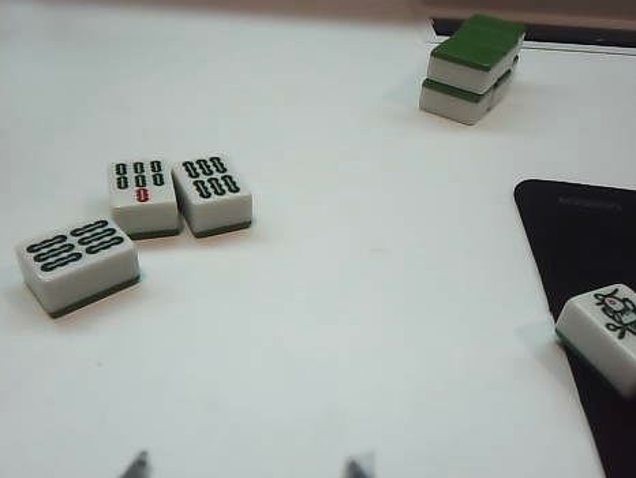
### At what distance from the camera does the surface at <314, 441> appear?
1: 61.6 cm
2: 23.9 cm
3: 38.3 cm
2

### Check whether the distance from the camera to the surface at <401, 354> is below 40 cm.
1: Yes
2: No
1

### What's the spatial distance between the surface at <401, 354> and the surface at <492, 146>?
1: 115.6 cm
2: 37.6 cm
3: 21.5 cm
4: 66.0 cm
3

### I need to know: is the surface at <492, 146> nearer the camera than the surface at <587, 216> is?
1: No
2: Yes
1

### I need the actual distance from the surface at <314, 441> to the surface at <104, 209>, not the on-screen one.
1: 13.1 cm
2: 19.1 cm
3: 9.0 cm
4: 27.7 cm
2

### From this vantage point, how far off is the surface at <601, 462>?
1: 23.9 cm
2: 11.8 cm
1

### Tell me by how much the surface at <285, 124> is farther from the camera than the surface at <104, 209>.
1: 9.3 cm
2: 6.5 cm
1

